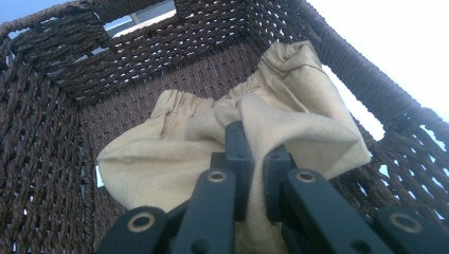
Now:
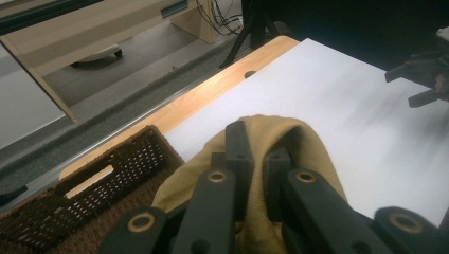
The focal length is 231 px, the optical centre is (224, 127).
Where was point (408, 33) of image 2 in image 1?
out of view
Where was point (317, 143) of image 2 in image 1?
moved
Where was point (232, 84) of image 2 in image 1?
out of view
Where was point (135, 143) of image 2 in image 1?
out of view
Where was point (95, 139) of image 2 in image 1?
hidden
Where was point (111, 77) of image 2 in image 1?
out of view
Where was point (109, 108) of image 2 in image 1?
hidden
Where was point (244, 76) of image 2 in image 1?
out of view
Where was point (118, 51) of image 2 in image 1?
out of view
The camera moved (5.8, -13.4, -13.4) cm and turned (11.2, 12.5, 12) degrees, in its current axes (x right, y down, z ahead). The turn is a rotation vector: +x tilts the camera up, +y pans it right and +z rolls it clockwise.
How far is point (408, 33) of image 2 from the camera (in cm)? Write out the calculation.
Match in image 1: out of view, so can't triangulate
Depth ≈ 104.1 cm
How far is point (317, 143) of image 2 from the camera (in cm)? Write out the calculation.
Match in image 1: it moved, so can't triangulate
Depth ≈ 10.1 cm
